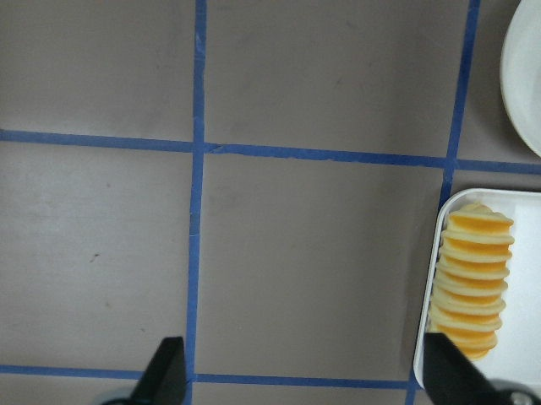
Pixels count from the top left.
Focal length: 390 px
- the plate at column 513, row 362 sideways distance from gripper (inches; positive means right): 9.7
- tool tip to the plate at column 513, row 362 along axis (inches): 9.7
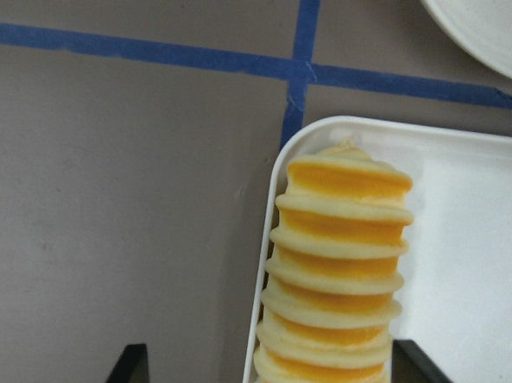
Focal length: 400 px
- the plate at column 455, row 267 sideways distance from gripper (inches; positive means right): 4.2
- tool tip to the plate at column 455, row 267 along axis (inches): 2.4
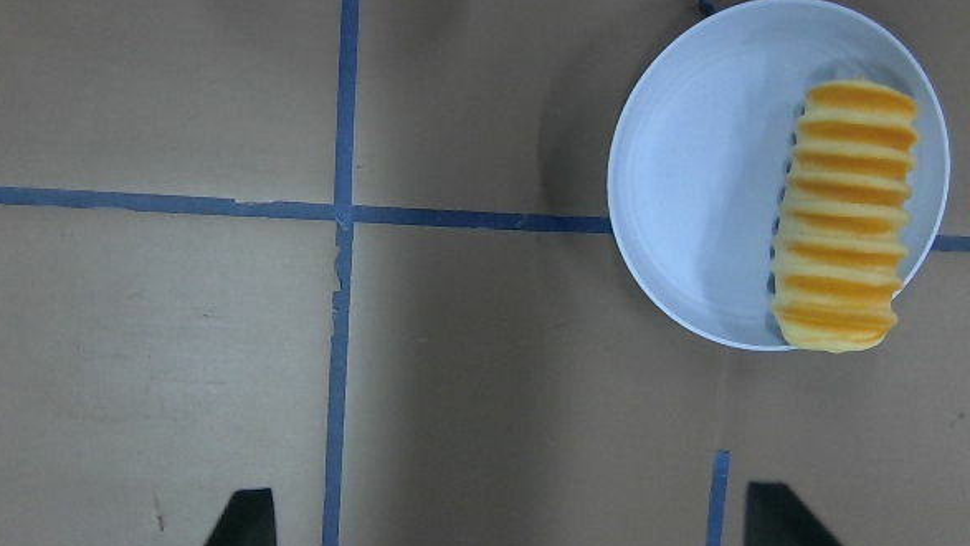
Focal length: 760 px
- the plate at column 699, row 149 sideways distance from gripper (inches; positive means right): 5.4
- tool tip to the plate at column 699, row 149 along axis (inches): 11.7
